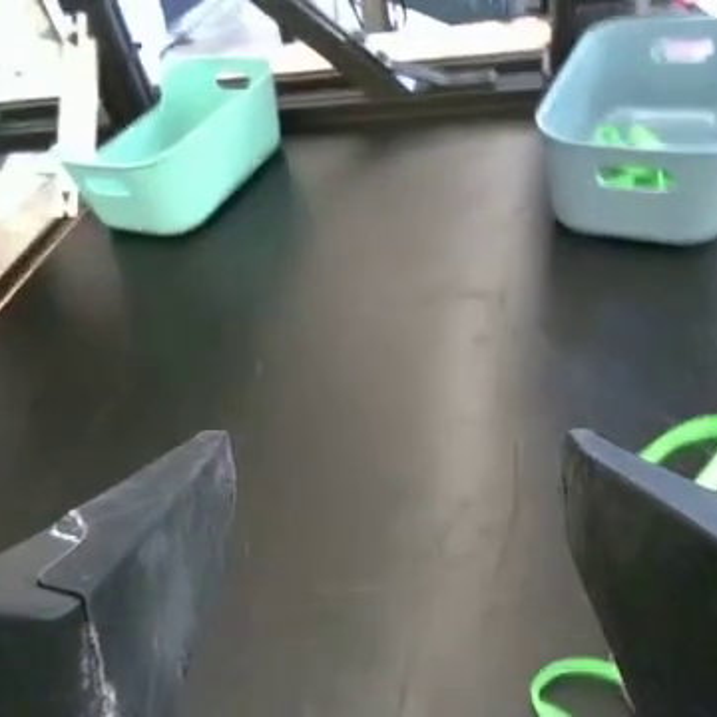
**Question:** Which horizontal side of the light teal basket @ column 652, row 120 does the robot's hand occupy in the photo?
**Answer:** left

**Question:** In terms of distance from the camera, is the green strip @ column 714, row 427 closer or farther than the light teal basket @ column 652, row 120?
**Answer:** closer

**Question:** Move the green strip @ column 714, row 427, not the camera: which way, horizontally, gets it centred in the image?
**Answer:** left

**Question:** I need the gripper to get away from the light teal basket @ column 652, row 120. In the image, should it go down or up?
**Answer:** down

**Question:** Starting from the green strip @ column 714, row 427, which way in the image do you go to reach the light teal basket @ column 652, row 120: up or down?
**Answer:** up

